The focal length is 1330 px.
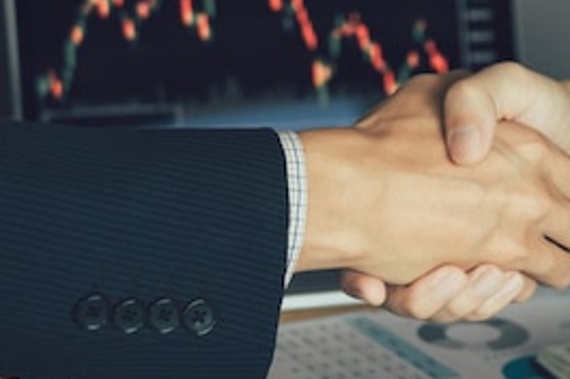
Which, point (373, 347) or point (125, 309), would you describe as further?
point (373, 347)

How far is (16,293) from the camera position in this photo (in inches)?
30.5

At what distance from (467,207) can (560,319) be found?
20 cm

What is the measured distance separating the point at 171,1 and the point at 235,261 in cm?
67

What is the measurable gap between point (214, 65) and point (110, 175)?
25.4 inches

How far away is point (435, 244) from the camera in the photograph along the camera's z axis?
37.7 inches

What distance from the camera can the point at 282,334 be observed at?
3.53 feet

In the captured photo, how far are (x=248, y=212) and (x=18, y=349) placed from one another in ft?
0.51

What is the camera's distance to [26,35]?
1.38 m

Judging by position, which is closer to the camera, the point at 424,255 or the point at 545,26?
the point at 424,255

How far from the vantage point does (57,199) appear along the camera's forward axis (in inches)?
31.0

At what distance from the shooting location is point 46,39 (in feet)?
4.55

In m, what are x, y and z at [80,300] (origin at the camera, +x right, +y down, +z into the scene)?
(-0.12, 0.06, 0.78)

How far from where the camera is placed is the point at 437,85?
1036 millimetres

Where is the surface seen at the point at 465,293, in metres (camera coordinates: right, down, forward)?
(0.13, 0.08, 0.97)

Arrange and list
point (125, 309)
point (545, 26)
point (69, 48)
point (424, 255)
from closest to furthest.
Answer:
point (125, 309)
point (424, 255)
point (69, 48)
point (545, 26)

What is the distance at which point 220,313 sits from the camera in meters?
0.80

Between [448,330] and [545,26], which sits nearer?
[448,330]

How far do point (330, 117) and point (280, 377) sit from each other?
536 mm

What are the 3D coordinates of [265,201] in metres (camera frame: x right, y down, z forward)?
(-0.01, 0.01, 0.81)

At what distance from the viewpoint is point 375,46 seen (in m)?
1.46

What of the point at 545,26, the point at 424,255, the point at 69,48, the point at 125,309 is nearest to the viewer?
the point at 125,309

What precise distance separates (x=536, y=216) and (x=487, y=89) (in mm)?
107
